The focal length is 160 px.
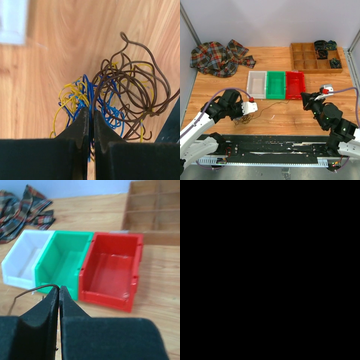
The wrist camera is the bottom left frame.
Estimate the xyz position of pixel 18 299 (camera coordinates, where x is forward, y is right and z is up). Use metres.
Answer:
(0.447, -0.210, -0.087)

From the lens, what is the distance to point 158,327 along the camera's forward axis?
35.1 centimetres

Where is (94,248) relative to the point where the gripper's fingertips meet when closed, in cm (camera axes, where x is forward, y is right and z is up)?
(27.2, 3.7, 7.4)

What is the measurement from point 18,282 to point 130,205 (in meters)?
0.440

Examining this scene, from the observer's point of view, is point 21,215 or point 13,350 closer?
point 13,350

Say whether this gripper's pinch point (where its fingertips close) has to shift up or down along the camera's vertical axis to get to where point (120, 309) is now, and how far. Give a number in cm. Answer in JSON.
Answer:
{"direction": "down", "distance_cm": 6.6}

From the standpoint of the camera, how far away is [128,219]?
51.6cm

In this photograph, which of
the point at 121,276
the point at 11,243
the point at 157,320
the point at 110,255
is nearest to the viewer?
the point at 157,320

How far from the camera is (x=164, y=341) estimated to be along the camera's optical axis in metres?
0.336

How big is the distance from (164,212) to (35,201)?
540 millimetres

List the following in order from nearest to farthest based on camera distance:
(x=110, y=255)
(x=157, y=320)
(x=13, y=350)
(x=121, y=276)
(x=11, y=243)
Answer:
(x=13, y=350) → (x=157, y=320) → (x=121, y=276) → (x=110, y=255) → (x=11, y=243)

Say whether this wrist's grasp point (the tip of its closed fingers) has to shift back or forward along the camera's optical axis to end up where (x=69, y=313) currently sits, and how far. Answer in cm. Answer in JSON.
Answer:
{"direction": "back", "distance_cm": 6.4}

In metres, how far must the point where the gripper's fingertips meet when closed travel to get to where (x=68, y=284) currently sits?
0.301

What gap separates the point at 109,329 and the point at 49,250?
0.423 m

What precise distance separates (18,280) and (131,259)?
31.7 cm

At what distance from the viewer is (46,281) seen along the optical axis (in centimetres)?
43.8

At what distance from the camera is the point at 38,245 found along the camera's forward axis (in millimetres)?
541

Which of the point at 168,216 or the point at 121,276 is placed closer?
the point at 121,276

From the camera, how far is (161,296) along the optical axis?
1.274 ft

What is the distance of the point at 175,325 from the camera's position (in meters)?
0.349

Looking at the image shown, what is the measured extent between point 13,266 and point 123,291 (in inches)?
12.95

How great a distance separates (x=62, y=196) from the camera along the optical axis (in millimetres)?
722

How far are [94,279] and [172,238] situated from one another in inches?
8.87

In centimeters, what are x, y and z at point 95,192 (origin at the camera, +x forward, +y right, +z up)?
(67.4, 2.2, 32.1)

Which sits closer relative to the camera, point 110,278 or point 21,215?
point 110,278

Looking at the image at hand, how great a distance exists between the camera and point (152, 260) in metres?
0.448

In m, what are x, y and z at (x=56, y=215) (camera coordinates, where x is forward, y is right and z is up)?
(0.654, -0.138, 0.228)
